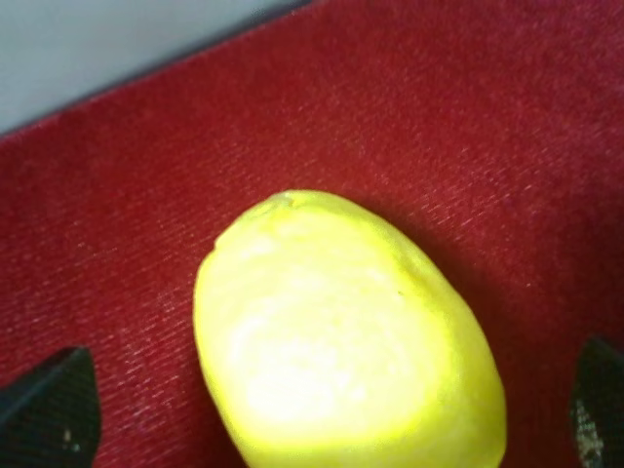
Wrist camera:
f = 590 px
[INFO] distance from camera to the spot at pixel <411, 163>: 18.3 centimeters
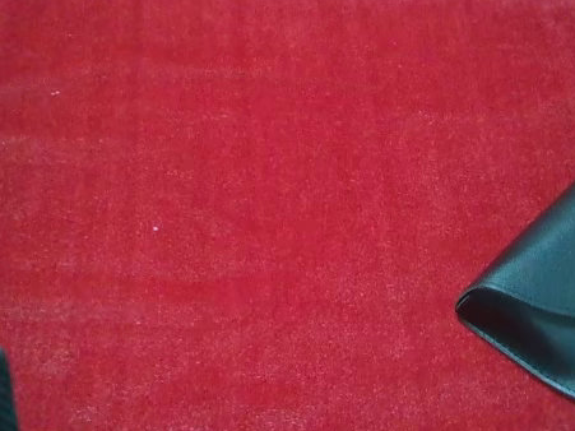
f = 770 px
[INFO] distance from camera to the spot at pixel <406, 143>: 44.1 centimeters
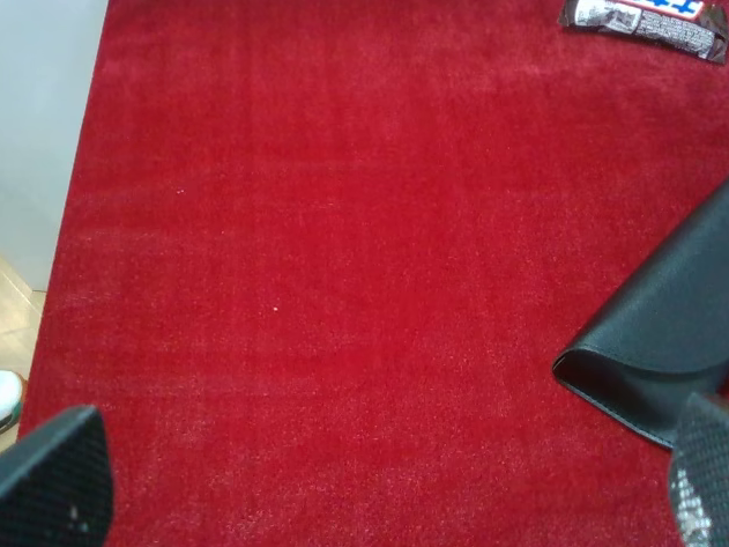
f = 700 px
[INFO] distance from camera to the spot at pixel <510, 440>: 35.8 centimeters
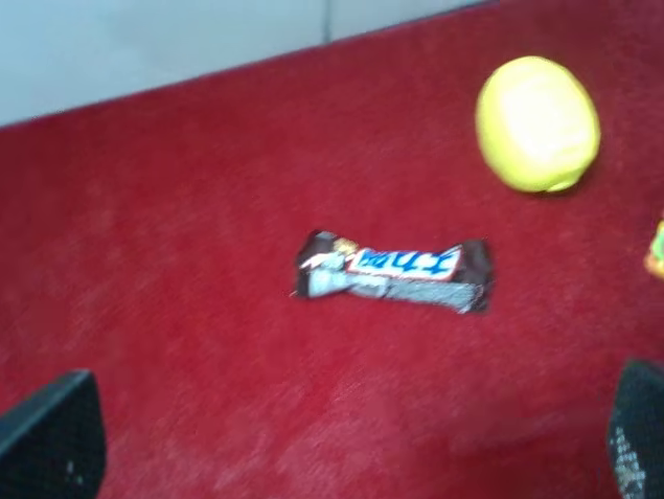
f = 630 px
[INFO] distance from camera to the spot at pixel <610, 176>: 41.3 centimeters
